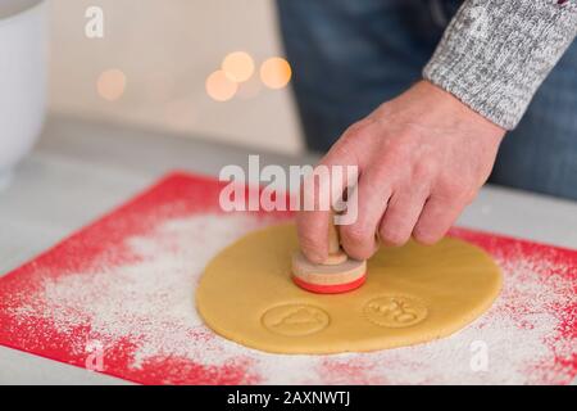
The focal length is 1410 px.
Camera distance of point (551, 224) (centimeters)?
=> 141.9 cm
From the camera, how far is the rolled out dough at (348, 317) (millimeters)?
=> 1224 mm
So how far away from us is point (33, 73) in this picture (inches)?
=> 56.7 in
